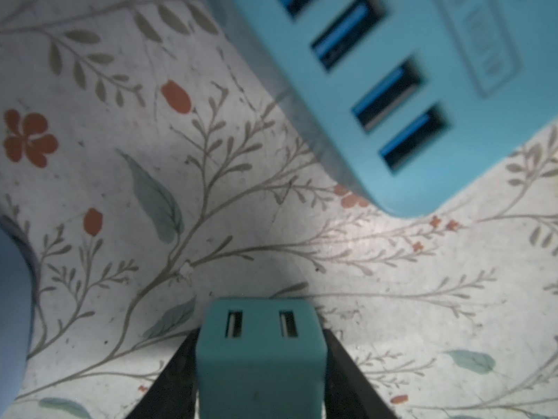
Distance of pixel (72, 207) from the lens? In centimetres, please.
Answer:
about 7.4 centimetres
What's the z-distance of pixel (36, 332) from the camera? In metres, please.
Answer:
about 0.087 metres
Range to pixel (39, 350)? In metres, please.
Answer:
about 0.090 metres
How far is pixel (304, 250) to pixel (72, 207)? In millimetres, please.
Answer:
about 82 millimetres
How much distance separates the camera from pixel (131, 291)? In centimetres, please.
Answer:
about 8.5 centimetres
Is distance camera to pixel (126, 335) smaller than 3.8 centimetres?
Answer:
no
